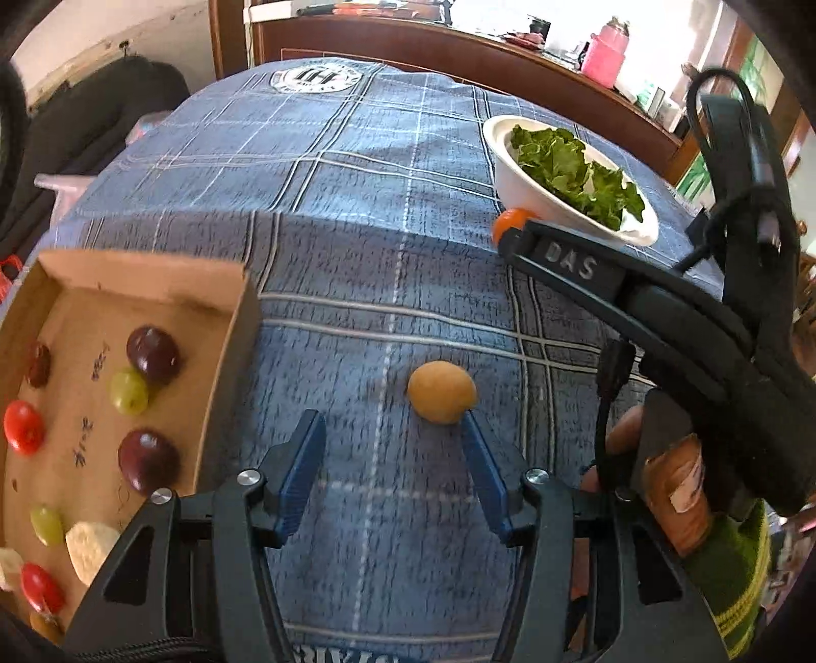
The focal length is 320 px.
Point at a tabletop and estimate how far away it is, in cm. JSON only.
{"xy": [357, 214], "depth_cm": 18.0}
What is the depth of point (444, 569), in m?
0.103
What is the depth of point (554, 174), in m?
0.174
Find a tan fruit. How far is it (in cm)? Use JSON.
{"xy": [442, 391], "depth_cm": 12.6}
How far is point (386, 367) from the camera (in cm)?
14.4
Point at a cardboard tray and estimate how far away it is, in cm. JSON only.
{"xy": [153, 285], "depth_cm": 13.0}
